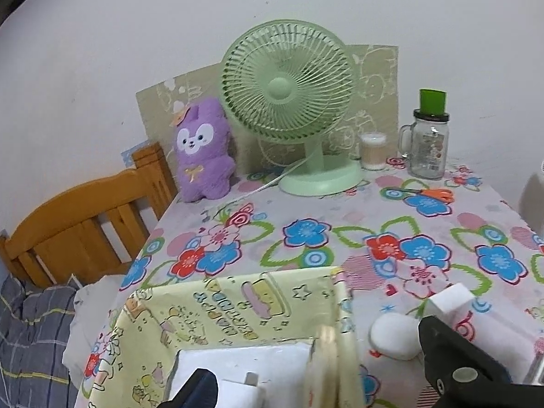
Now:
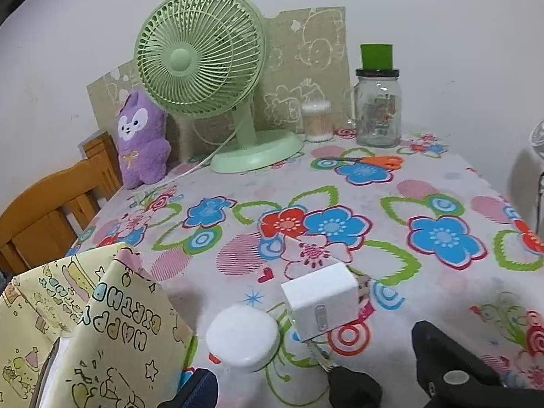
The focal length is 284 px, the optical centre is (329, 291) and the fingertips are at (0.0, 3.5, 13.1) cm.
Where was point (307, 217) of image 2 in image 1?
[401, 243]
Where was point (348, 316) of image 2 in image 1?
[463, 318]
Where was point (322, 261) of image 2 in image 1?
[431, 280]
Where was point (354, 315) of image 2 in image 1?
[464, 316]
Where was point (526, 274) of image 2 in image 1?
out of view
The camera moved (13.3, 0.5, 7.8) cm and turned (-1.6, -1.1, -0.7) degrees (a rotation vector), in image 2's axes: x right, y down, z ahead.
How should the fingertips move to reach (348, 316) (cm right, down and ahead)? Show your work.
Same point in image 1: (463, 318)
Lens distortion: too large to triangulate
Depth ≈ 19.7 cm
Right of the camera = (x - centre x) * depth / focal length = (348 - 329) * 19.7 / 284 = 1.3 cm
Down from the camera = (y - centre y) * depth / focal length = (316 - 291) * 19.7 / 284 = 1.7 cm
From the fingertips = (right, down, depth) - fingertips = (1.3, 1.7, 19.7) - (0.0, 3.5, 13.1) = (1.3, -1.8, 6.6) cm
Would the fingertips close on that exact spot? no
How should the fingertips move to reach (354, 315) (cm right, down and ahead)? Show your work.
Same point in image 1: (464, 316)
Lens distortion: too large to triangulate
Depth ≈ 19.8 cm
Right of the camera = (x - centre x) * depth / focal length = (354 - 329) * 19.8 / 284 = 1.7 cm
Down from the camera = (y - centre y) * depth / focal length = (315 - 291) * 19.8 / 284 = 1.7 cm
From the fingertips = (right, down, depth) - fingertips = (1.7, 1.7, 19.8) - (0.0, 3.5, 13.1) = (1.7, -1.8, 6.7) cm
Would the fingertips close on that exact spot? no
